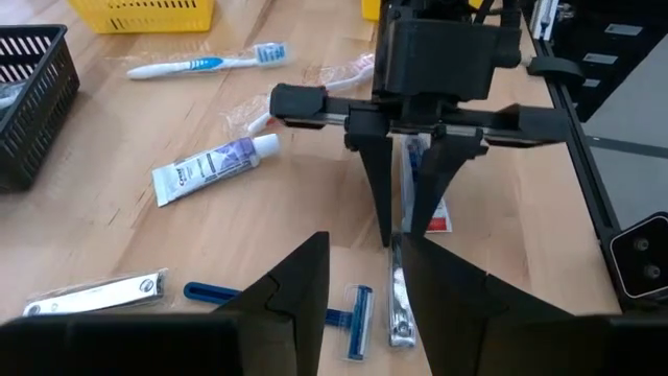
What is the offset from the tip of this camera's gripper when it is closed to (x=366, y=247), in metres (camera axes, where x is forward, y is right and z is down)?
(0.128, 0.011, 0.020)

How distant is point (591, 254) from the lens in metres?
0.243

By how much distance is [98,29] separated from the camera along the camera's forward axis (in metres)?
0.369

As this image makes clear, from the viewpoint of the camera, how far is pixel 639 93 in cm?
169.6

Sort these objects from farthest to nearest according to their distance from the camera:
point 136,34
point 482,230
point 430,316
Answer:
point 136,34
point 482,230
point 430,316

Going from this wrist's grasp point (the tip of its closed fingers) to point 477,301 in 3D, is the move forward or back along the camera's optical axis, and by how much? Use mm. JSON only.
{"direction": "back", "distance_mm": 47}

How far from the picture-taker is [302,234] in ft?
0.792

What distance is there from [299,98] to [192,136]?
139mm

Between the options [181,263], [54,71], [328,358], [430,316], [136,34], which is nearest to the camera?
[430,316]

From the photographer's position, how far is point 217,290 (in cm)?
20.7

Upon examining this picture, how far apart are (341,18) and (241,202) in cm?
29.0

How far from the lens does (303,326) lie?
0.222ft

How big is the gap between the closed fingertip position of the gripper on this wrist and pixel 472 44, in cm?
10.5

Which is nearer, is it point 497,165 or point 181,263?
point 181,263

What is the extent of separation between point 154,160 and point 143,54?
0.158m

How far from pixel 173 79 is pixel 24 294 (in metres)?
0.219

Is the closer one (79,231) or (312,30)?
(79,231)

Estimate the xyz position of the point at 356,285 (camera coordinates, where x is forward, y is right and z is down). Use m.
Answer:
(0.221, 0.013, 0.062)

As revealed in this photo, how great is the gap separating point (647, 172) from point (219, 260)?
1.797 m

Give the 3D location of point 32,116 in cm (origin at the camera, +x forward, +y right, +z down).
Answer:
(24.8, -22.6, -5.5)

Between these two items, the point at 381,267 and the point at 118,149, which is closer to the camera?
the point at 381,267

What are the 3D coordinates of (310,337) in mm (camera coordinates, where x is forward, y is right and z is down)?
(76, -6, 33)

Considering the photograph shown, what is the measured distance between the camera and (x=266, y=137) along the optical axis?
0.268 meters

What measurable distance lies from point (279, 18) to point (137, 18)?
15.7 cm

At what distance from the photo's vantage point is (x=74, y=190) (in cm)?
25.4

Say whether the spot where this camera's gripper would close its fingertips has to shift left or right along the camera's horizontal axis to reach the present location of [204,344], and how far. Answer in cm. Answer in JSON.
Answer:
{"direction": "left", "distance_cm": 2.4}

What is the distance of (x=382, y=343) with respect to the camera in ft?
0.660
